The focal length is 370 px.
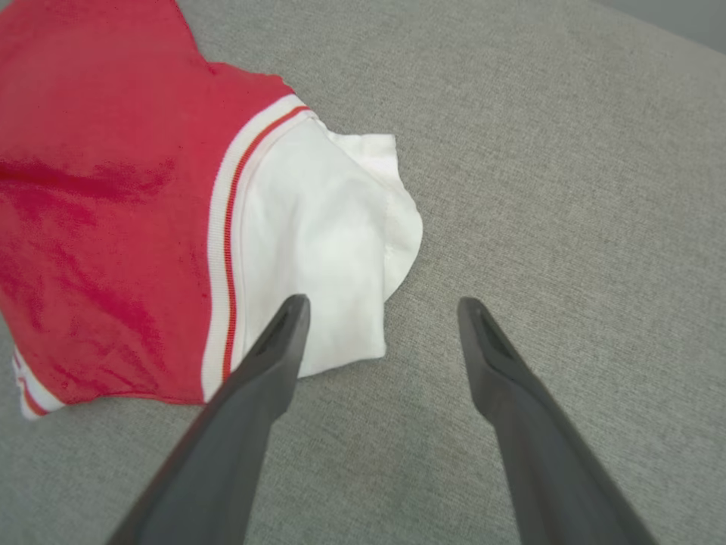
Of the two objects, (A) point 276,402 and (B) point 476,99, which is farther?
(B) point 476,99

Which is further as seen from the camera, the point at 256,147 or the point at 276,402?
the point at 256,147

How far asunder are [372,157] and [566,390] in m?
0.142

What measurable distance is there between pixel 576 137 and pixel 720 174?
0.088 meters

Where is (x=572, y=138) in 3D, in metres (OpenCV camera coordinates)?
(0.119, -0.076, 0.207)

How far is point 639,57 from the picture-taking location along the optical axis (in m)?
0.239

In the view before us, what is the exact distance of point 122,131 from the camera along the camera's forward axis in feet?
0.566

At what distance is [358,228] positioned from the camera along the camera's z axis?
157 millimetres

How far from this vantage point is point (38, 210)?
0.178 meters

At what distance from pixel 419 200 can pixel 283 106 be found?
0.267 feet

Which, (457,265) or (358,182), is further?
(457,265)

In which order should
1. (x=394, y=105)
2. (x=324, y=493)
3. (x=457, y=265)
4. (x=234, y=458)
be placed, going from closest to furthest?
(x=234, y=458) → (x=324, y=493) → (x=457, y=265) → (x=394, y=105)

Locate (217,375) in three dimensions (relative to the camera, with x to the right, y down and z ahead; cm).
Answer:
(-6.2, 4.4, 15.9)

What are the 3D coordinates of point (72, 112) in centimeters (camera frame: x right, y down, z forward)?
(-14.2, -7.8, 17.7)

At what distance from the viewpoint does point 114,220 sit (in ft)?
0.586

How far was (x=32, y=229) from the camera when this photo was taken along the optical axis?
17.6 cm

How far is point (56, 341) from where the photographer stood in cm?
16.6

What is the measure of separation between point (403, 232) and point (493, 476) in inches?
4.33

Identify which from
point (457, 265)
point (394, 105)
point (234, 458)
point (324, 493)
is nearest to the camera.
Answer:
point (234, 458)

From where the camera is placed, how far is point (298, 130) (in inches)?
6.68

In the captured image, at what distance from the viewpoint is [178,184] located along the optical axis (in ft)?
0.559

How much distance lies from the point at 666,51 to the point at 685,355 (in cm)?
21.7

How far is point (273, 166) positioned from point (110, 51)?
13.4cm
